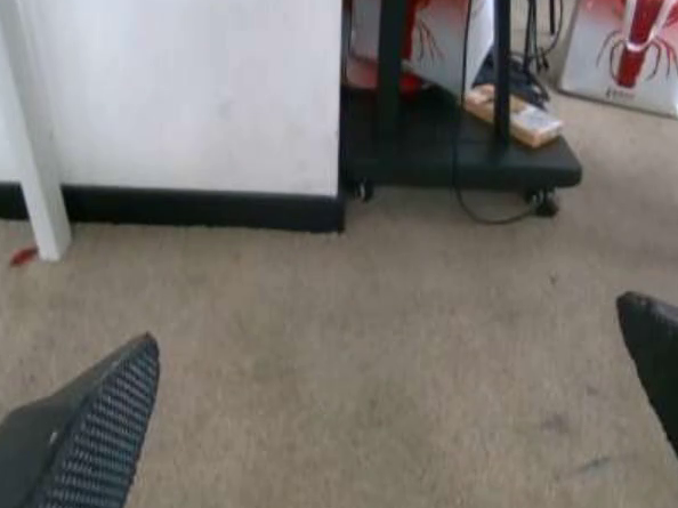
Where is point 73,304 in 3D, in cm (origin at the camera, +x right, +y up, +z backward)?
(-36.1, -5.3, -75.5)

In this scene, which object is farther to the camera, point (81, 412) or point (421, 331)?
point (421, 331)

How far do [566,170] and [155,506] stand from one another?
75.2 centimetres

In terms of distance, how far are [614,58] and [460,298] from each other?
79.5 cm

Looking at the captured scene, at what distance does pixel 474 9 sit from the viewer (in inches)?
36.55

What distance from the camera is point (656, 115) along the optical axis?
1343 mm

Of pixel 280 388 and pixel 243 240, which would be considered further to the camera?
pixel 243 240

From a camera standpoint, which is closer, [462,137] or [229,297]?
[229,297]

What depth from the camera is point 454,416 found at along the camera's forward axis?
65.2 cm

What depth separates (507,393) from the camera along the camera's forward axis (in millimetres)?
680

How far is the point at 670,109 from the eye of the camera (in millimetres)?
1328

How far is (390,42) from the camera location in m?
0.907

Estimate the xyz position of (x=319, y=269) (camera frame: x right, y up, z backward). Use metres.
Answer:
(-0.027, -0.020, -0.836)

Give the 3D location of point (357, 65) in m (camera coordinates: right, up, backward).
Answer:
(0.041, 0.281, -1.125)

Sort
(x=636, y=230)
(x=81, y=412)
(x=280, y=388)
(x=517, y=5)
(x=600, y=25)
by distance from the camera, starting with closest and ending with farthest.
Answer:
(x=81, y=412) < (x=280, y=388) < (x=636, y=230) < (x=600, y=25) < (x=517, y=5)

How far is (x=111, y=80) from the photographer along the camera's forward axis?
0.806 metres

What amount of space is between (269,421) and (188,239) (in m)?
0.332

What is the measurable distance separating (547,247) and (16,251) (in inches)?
32.79

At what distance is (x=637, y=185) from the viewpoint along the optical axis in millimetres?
1084

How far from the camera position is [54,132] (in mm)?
834

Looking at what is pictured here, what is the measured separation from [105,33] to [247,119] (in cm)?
21.2

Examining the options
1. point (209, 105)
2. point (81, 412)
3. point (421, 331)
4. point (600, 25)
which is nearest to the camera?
point (81, 412)

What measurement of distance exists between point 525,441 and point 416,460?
0.435ft
